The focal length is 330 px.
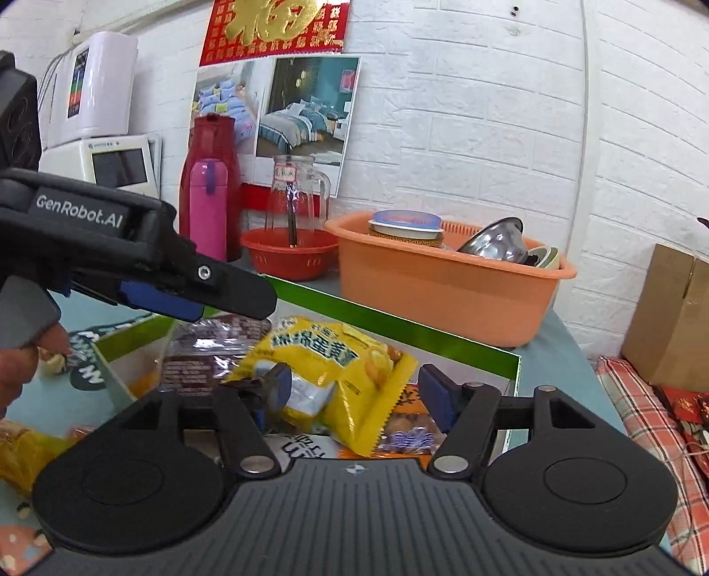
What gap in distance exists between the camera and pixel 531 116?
1.555ft

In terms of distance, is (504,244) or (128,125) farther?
(128,125)

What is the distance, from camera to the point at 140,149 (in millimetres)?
645

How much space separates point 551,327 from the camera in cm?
45.6

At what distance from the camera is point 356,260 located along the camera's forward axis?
0.394 metres

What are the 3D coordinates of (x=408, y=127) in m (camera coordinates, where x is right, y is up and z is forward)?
(0.091, 0.293, 0.544)

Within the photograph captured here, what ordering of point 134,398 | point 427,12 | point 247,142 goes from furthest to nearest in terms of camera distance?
point 247,142 → point 427,12 → point 134,398

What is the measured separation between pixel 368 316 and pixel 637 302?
0.614m

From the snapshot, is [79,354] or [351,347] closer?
[351,347]

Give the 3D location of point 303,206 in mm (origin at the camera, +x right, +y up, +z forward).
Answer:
(-100, 151, 585)

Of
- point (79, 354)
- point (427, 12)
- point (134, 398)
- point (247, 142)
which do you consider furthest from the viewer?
point (247, 142)

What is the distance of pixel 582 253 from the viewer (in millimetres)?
523

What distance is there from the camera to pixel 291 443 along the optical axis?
16.3 cm

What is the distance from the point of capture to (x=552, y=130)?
470 mm

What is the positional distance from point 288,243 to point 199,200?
0.187 meters

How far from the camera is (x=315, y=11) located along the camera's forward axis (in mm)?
487

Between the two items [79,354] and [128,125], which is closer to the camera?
[79,354]

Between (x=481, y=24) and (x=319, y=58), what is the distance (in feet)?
1.042

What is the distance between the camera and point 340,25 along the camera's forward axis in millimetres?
487

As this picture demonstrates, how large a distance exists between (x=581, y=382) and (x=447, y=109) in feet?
1.598

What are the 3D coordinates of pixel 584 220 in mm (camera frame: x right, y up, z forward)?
(420, 126, 499)

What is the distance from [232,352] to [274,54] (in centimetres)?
62.4

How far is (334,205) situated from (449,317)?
0.353 meters
